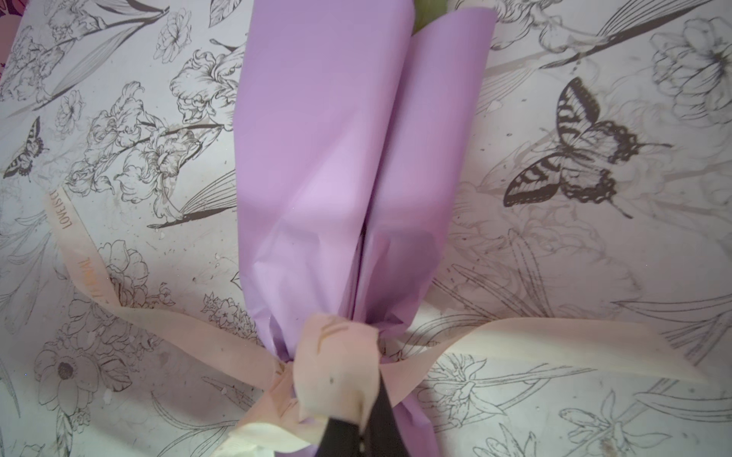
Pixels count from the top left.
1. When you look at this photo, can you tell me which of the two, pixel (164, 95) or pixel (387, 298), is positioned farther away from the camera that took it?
pixel (164, 95)
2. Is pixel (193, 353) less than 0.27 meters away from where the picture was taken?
yes
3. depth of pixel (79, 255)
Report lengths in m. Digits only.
0.279
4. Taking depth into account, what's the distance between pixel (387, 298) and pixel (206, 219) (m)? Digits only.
0.187
